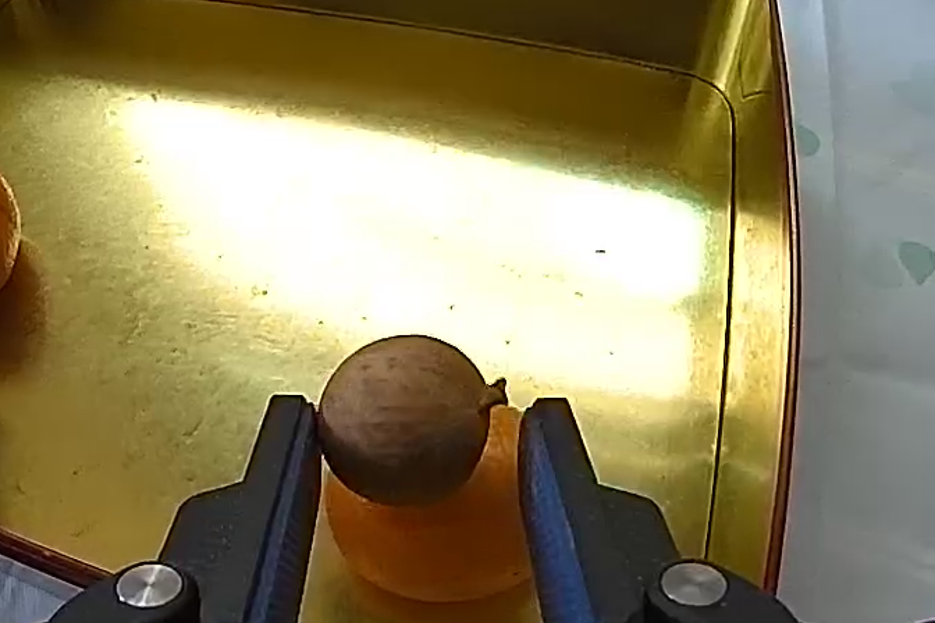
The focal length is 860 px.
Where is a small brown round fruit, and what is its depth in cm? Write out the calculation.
Pixel: (409, 405)
Edges: (365, 497), (442, 342)
Apparent size = √((442 − 365)² + (497 − 342)²) = 173 px
Actual size ≈ 2.3 cm
Depth = focal length × actual size / apparent size = 860 × 2.3 / 173 = 11.4 cm
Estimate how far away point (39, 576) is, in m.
0.147
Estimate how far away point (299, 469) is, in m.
0.097
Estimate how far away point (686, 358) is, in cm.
17.8
